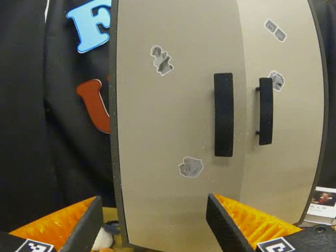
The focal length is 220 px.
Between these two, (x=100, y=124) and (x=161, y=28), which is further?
(x=100, y=124)

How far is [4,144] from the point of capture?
0.66 metres

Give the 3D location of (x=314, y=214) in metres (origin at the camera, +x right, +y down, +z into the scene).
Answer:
(0.479, 0.345, 0.515)

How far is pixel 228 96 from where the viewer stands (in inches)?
14.34

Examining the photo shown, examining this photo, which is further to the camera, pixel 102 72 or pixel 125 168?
pixel 102 72

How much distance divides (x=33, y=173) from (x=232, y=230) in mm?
988

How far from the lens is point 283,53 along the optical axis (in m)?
0.39

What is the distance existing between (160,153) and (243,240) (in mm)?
340

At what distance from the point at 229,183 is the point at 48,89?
3.017ft

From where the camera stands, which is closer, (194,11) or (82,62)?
(194,11)

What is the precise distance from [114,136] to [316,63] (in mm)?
504

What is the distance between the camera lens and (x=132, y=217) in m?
0.45

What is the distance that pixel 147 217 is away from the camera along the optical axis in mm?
448

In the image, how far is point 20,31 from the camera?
0.66m

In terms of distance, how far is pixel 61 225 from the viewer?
3.82 inches

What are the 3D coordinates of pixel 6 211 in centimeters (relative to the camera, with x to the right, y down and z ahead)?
(-66.4, 43.7, 63.0)

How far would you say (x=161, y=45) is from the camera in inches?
15.17
